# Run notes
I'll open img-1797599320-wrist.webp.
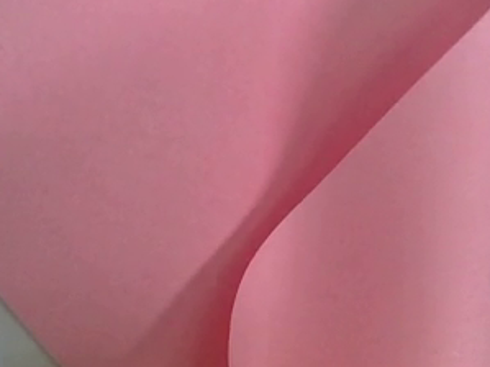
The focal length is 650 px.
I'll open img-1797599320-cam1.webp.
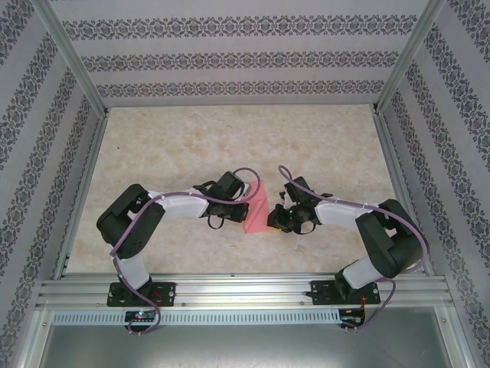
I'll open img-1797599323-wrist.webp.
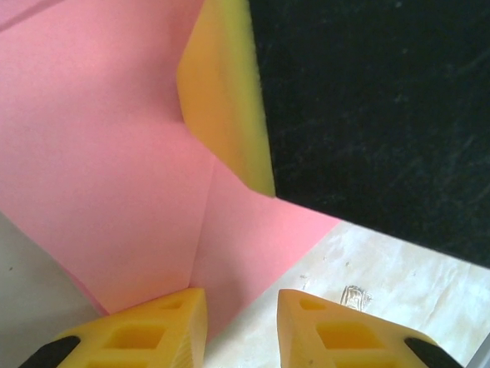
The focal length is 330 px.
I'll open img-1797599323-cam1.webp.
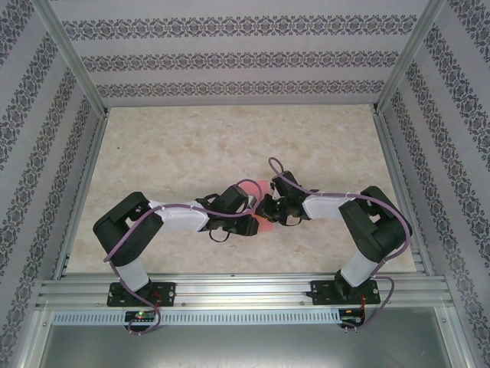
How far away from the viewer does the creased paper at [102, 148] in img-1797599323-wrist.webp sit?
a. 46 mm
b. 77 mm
b. 77 mm
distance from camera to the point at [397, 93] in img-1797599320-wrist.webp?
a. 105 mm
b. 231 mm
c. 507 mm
a. 105 mm
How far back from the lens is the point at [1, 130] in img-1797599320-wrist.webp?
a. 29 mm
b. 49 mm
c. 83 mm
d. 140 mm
c. 83 mm
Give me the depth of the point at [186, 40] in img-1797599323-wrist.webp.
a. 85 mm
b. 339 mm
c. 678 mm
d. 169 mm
a. 85 mm
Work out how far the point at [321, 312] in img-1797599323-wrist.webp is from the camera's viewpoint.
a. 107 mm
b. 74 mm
b. 74 mm
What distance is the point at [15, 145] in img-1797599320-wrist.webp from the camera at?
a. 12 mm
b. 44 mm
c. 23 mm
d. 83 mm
d. 83 mm
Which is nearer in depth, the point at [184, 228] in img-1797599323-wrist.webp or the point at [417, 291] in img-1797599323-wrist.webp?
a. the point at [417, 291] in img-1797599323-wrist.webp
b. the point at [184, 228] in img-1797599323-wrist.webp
b. the point at [184, 228] in img-1797599323-wrist.webp
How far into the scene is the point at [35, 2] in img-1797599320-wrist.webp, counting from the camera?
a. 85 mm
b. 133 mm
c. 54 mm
a. 85 mm
